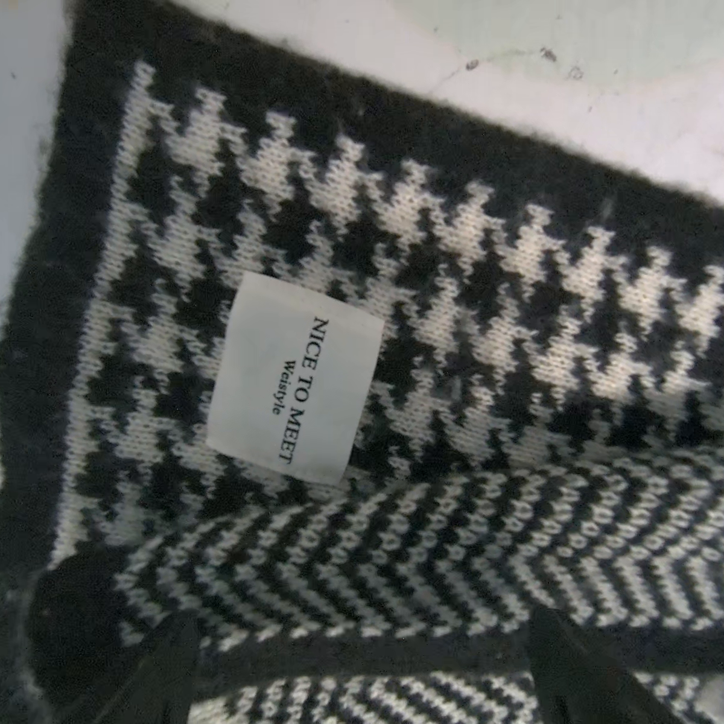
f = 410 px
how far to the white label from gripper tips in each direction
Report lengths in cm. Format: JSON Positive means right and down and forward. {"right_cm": -2.0, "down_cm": -3.7, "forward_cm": 4.0}
